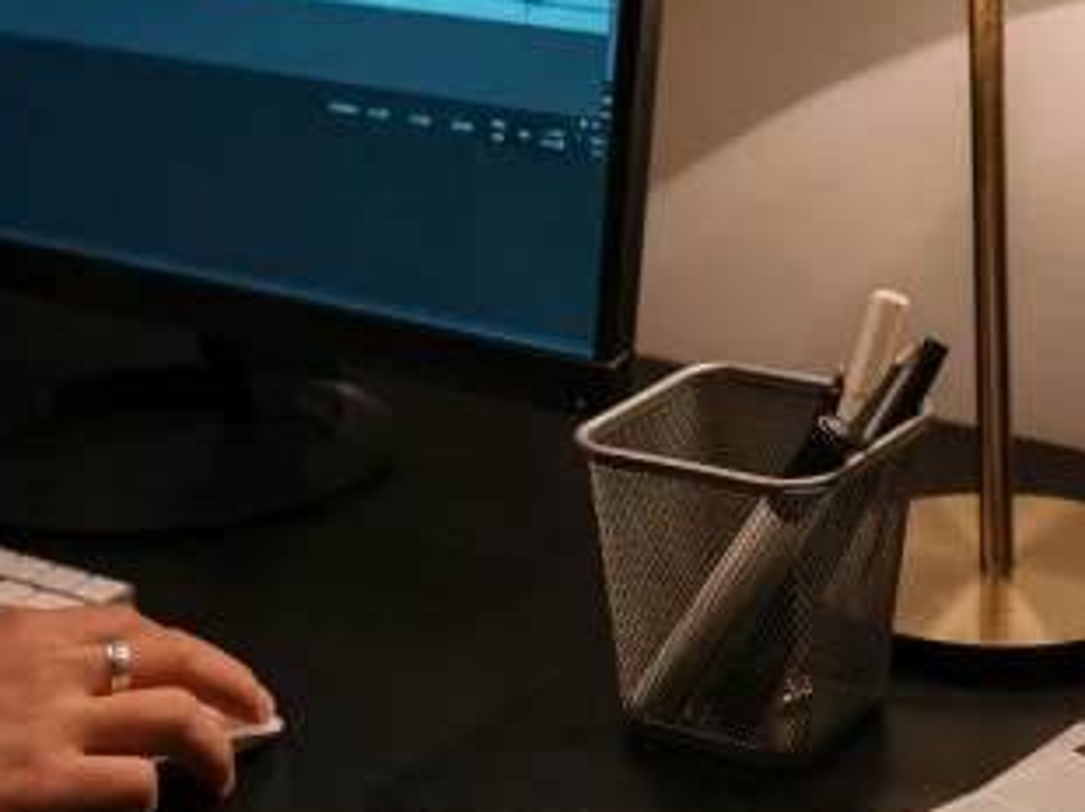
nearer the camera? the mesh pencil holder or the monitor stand The mesh pencil holder.
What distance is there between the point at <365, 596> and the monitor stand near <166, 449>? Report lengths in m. 0.18 m.
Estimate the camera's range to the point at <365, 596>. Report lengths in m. 1.36 m.
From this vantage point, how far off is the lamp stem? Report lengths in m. 1.34 m.
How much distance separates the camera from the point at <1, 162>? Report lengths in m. 1.50 m.
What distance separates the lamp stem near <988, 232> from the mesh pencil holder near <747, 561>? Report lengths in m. 0.18 m.
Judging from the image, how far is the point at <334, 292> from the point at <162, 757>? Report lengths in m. 0.25 m.
